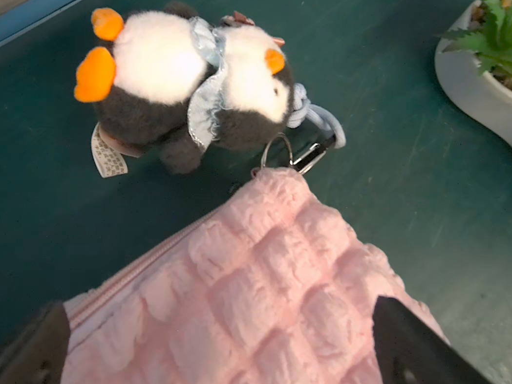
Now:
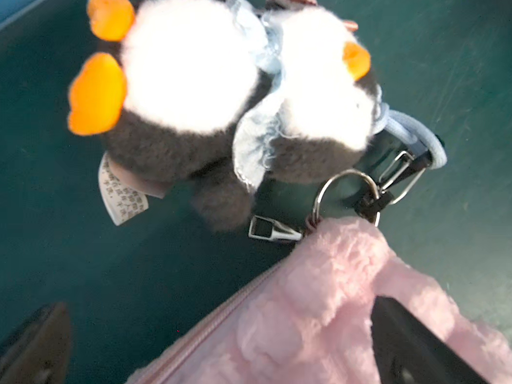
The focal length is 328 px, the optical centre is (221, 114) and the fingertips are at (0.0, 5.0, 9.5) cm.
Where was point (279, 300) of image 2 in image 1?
[223, 224]
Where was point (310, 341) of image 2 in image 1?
[244, 253]
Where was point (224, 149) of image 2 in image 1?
[182, 117]
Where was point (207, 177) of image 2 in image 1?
[170, 137]
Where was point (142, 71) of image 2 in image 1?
[127, 60]
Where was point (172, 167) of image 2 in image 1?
[145, 129]
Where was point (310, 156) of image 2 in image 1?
[241, 123]
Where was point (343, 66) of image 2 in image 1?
[265, 63]
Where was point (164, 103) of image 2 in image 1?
[142, 81]
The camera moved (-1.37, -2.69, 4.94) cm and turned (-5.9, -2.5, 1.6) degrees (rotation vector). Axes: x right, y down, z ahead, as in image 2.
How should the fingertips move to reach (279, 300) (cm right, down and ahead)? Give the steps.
In image 1: (223, 224)
Lens distortion: small
Without the rotation = (223, 224) rotated by (5.9, 2.5, -1.6) degrees = (240, 187)
Disparity in y = 187 - 300 = -113 px
Pixels from centre = 187 - 114 = 73 px
Depth = (focal length × move down - pixels from centre × move ahead) / disparity = (328 × (-2.69) - 73 × 4.94) / (-113) = (-882.32 - 360.62) / (-113) = -1242.94 / (-113) = 11.0 cm
Right of the camera ≈ 2.0 cm
Down from the camera ≈ 5.8 cm
Offset = (right, down, depth) - fingertips = (2.0, 5.8, 11.0) - (0.0, 5.0, 9.5) = (2.0, 0.8, 1.5) cm
If I closed now, would that point be between the fingertips? maybe
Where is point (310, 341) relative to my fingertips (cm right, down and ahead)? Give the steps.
In image 1: (244, 253)
Lens distortion: small
Without the rotation = (244, 253) rotated by (5.9, 2.5, -1.6) degrees = (261, 214)
Disparity in y = 214 - 341 = -127 px
Pixels from centre = 214 - 114 = 100 px
Depth = (focal length × move down - pixels from centre × move ahead) / disparity = (328 × (-2.69) - 100 × 4.94) / (-127) = (-882.32 - 494) / (-127) = -1376.32 / (-127) = 10.8 cm
Right of the camera ≈ 3.0 cm
Down from the camera ≈ 6.9 cm
Offset = (right, down, depth) - fingertips = (3.0, 6.9, 10.8) - (0.0, 5.0, 9.5) = (3.0, 1.9, 1.3) cm
If I closed now, would that point be between the fingertips? no
